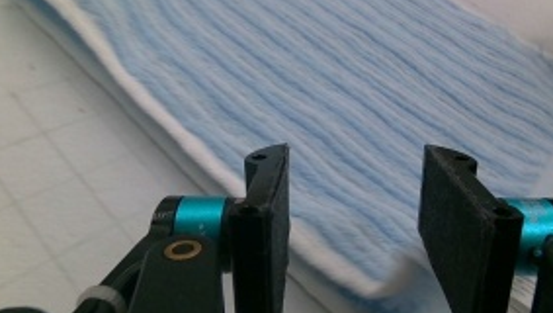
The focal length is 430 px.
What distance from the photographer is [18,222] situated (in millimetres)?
134

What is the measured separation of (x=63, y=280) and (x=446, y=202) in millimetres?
106

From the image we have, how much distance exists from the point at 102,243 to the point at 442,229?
0.100m

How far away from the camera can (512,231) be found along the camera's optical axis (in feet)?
0.224

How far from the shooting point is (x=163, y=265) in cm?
6.6

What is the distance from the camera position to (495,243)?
0.069m

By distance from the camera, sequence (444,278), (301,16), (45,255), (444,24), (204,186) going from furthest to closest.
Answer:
(444,24)
(301,16)
(204,186)
(45,255)
(444,278)

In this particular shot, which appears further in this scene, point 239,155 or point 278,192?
point 239,155

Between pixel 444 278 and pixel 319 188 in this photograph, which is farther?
pixel 319 188

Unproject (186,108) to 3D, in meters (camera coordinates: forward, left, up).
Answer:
(0.182, 0.037, 0.020)

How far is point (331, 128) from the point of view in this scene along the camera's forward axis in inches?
7.61

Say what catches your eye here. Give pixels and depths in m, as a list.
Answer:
- towel (292,51): 0.231 m

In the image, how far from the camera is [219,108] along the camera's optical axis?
7.32 inches

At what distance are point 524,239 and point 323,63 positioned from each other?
0.565 ft

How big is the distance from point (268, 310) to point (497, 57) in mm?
283

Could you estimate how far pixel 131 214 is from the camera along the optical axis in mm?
143

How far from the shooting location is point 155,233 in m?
0.079

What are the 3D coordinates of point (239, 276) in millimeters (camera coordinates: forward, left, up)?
(75, 6, -21)
